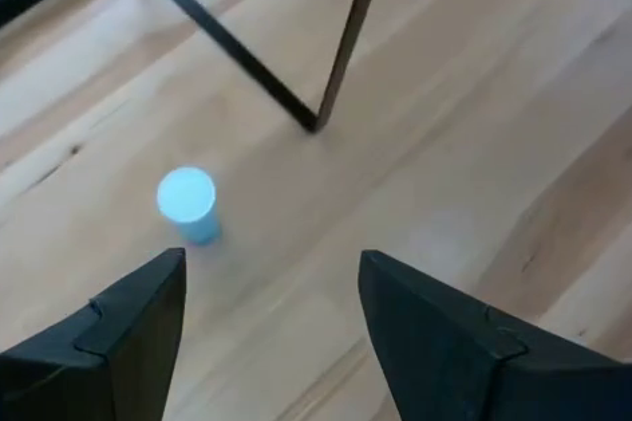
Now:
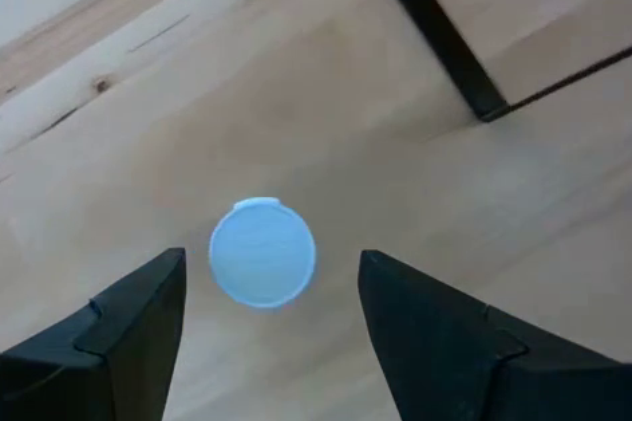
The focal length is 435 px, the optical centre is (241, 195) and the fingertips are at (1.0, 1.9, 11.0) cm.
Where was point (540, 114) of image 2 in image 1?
[343, 125]
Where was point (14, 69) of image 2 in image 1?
[11, 148]
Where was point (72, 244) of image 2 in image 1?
[62, 257]
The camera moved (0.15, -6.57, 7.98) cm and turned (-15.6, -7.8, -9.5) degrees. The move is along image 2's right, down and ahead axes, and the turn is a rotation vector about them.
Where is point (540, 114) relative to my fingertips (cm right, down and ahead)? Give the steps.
Same point in image 1: (343, 125)
Lens distortion: small
With the camera's turn undone = (343, 125) rotated by (15.6, 7.8, 9.5) degrees = (442, 15)
Shift in y = 15 − 114 = -99 px
Pixels from centre = 15 − 195 = -180 px
Depth = (focal length × move down − pixels from centre × move ahead) ÷ shift = (435 × (-6.57) − (-180) × 7.98) ÷ (-99) = (-2857.95 − (-1436.4)) ÷ (-99) = -1421.55 ÷ (-99) = 14.4 cm
Right of the camera = (x − centre x) × depth ÷ focal length = (540 − 241) × 14.4 ÷ 435 = 9.9 cm
Down from the camera = (y − centre y) × depth ÷ focal length = (114 − 195) × 14.4 ÷ 435 = -2.7 cm
Offset = (right, down, depth) − fingertips = (9.9, -2.7, 14.4) − (1.0, 1.9, 11.0) = (8.9, -4.6, 3.4) cm
Between the fingers? no
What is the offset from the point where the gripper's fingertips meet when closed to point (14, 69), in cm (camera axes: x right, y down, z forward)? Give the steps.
Same point in image 1: (11, 148)
Lens distortion: small
With the camera's turn undone = (11, 148) rotated by (15.6, 7.8, 9.5) degrees = (88, -6)
Shift in y = -6 − 69 = -75 px
Pixels from centre = -6 − 195 = -201 px
Depth = (focal length × move down − pixels from centre × move ahead) ÷ shift = (435 × (-6.57) − (-201) × 7.98) ÷ (-75) = (-2857.95 − (-1603.98)) ÷ (-75) = -1253.97 ÷ (-75) = 16.7 cm
Right of the camera = (x − centre x) × depth ÷ focal length = (14 − 241) × 16.7 ÷ 435 = -8.7 cm
Down from the camera = (y − centre y) × depth ÷ focal length = (69 − 195) × 16.7 ÷ 435 = -4.8 cm
Offset = (right, down, depth) − fingertips = (-8.7, -4.8, 16.7) − (1.0, 1.9, 11.0) = (-9.7, -6.7, 5.7) cm
Between the fingers? no
